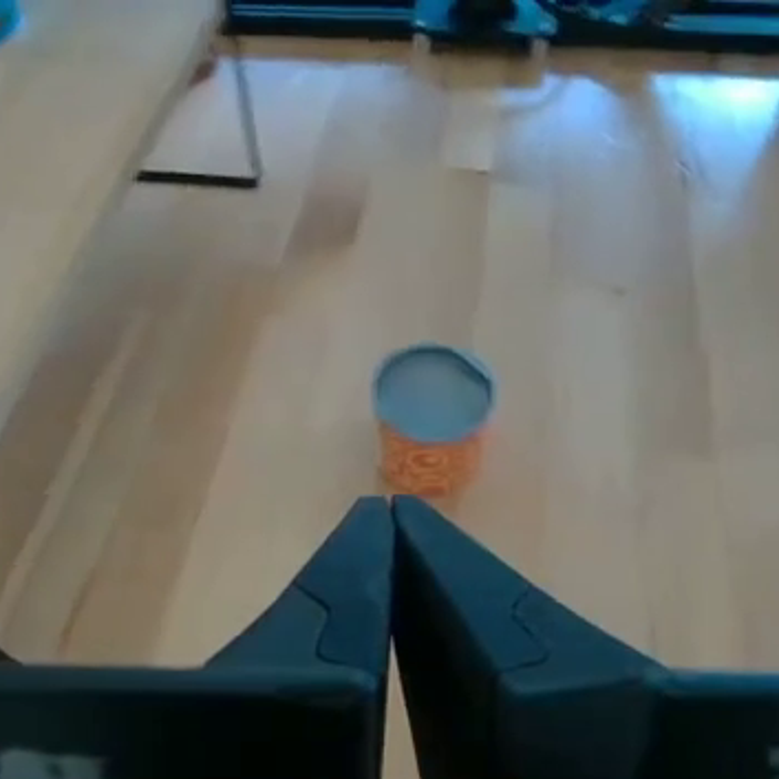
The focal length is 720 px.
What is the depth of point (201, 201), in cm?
56.4
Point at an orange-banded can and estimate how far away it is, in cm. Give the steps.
Position in the image: (435, 393)
Edge pixels: (433, 345), (433, 495)
Size in the image = 495 - 345 = 150 px
Actual size ≈ 8.3 cm
Distance = focal length * actual size / size in the image = 720 * 8.3 / 150 = 39.8 cm
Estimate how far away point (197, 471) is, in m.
0.422
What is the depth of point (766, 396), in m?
0.426
